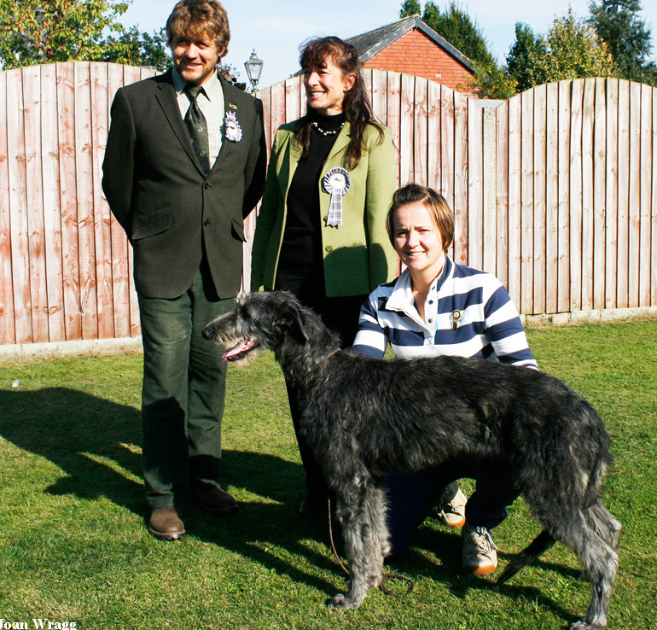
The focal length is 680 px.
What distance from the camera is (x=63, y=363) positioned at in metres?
7.09

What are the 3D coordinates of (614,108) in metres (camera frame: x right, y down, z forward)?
(3.66, -2.64, 8.66)

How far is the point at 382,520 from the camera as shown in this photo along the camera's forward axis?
3.06 m

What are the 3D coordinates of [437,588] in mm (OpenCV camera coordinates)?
(503, 1265, 3163)

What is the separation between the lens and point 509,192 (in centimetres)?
846

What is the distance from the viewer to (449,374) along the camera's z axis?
2.96 m

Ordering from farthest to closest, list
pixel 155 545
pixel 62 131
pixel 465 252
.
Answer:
pixel 465 252
pixel 62 131
pixel 155 545

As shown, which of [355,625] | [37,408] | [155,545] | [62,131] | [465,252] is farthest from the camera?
[465,252]

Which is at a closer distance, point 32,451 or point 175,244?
point 175,244

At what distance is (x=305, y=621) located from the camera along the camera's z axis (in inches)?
114

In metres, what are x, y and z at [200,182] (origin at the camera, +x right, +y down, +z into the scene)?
(-0.71, -0.74, 3.78)

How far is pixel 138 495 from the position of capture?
4.24 m

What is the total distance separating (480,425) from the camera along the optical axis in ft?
9.37

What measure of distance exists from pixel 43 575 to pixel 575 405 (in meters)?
2.55

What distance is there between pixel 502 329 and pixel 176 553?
2.00 m

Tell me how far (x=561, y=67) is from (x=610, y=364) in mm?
27127

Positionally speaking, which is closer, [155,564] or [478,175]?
[155,564]

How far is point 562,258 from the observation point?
8.69 meters

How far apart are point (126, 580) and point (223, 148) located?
2.32 metres

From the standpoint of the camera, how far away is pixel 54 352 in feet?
23.8

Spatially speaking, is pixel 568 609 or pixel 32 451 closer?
pixel 568 609

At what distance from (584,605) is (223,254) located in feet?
8.34

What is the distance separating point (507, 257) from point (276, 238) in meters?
5.21
